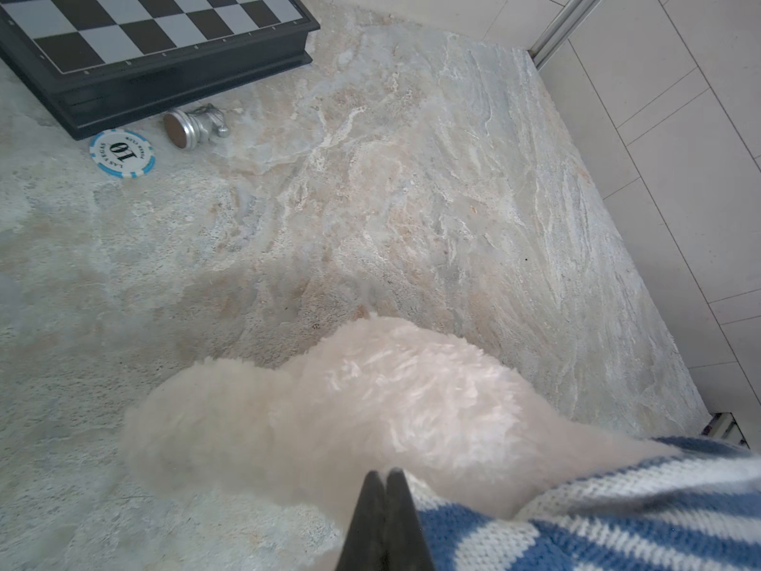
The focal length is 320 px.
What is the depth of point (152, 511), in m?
0.20
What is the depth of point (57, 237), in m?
0.22
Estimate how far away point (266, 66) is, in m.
0.33
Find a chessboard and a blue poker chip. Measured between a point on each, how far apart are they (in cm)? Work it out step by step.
Chessboard: at (150, 45), depth ~ 25.0 cm
Blue poker chip: at (121, 151), depth ~ 24.9 cm
Gap across the image ~ 8.1 cm
Depth gap = 25.0 - 24.9 = 0.1 cm
Straight-line distance = sqrt(gap across the image**2 + depth gap**2) = sqrt(8.1**2 + 0.1**2) = 8.1 cm
